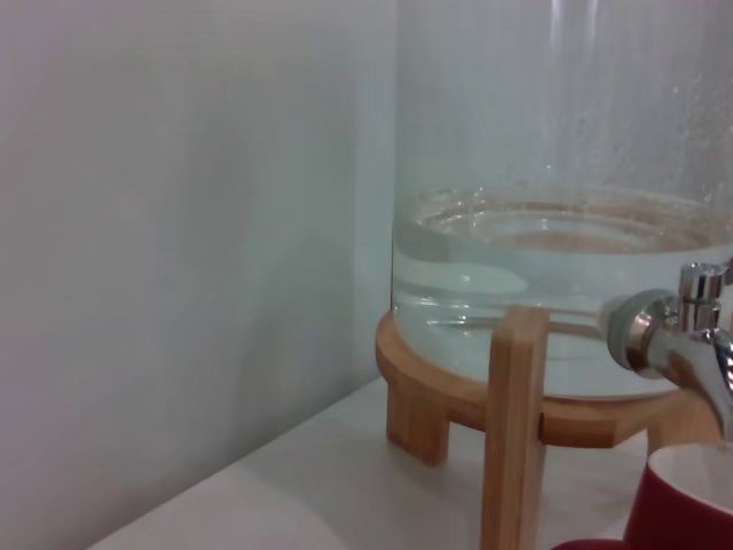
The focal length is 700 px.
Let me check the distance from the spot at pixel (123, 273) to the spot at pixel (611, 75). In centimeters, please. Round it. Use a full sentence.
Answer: The real-world distance between the spot at pixel (123, 273) and the spot at pixel (611, 75) is approximately 22cm.
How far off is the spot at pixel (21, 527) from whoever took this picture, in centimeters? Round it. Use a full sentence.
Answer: The depth of the spot at pixel (21, 527) is 31cm.
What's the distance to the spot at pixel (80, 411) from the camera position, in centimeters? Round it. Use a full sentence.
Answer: Along the camera's viewing axis, the spot at pixel (80, 411) is 32cm out.
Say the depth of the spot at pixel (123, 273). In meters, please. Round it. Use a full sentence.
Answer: The camera sees the spot at pixel (123, 273) at a depth of 0.32m.
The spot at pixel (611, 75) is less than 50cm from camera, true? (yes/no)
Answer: Yes
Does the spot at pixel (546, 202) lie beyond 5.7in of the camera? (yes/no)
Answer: Yes
